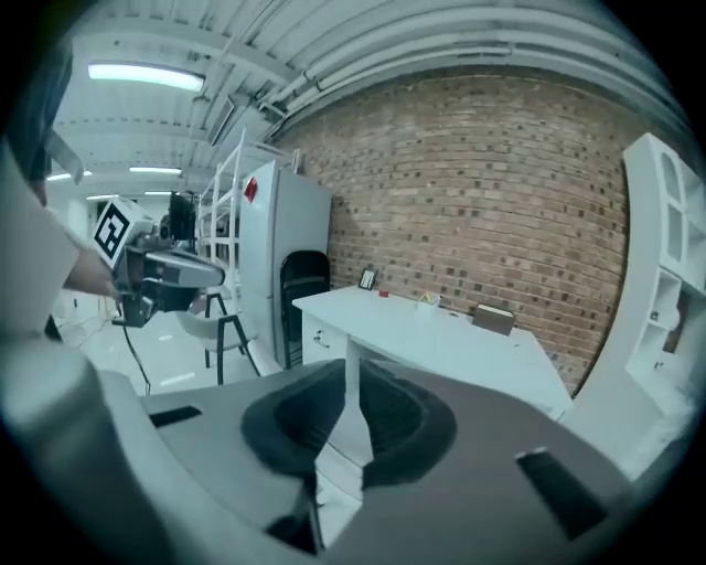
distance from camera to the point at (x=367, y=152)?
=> About 107.7 centimetres from the camera.
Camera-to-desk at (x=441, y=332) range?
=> That's 65.4 centimetres.
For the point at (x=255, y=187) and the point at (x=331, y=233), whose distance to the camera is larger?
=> The point at (x=331, y=233) is the farther one.
